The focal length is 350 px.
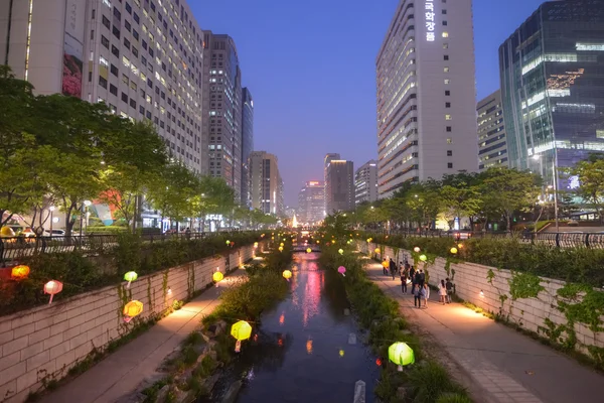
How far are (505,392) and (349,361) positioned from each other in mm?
7925

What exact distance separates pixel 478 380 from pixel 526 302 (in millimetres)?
6607

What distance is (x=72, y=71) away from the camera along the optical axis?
54.6 meters

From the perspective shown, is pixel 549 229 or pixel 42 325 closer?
pixel 42 325

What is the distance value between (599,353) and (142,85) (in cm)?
8251

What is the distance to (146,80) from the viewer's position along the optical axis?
252 ft

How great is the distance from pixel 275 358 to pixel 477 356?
9243 millimetres

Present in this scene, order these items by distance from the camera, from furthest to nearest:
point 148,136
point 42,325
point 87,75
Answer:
point 87,75 > point 148,136 > point 42,325

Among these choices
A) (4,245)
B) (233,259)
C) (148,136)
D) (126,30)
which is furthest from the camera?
(126,30)

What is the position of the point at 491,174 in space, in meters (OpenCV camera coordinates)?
(26.15, -3.68, 48.38)

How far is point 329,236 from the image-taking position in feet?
213

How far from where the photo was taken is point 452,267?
25266mm

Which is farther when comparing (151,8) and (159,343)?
(151,8)

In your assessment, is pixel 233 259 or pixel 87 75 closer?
pixel 233 259

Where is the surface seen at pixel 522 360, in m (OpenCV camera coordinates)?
(7.95, 5.70, 12.62)

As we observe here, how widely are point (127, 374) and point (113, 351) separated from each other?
267cm

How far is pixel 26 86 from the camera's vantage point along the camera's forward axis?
816 inches

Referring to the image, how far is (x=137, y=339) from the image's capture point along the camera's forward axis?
1565 cm

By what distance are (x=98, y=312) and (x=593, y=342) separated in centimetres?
1778

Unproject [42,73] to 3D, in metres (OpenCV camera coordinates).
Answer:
(-37.36, -18.50, 50.59)

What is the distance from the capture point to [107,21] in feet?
204

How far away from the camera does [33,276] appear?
1070cm

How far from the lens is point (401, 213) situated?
70.9m
